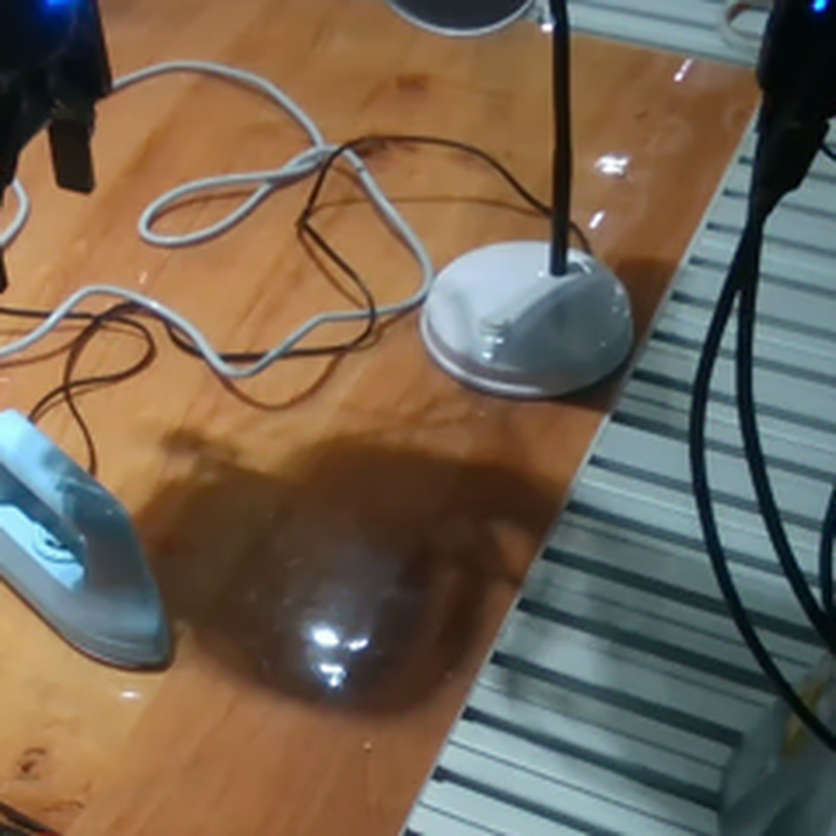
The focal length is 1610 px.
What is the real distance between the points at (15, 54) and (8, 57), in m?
0.004
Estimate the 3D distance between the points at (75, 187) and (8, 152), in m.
0.10
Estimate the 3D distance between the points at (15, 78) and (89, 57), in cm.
7.0
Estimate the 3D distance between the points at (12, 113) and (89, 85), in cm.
9.0
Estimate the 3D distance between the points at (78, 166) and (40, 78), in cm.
8.2
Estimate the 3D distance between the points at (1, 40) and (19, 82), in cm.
4.6
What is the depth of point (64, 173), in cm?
85.8
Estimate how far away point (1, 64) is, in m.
0.72
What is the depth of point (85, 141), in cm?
83.7
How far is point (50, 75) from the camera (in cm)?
77.0
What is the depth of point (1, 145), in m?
0.76
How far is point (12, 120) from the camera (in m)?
0.76
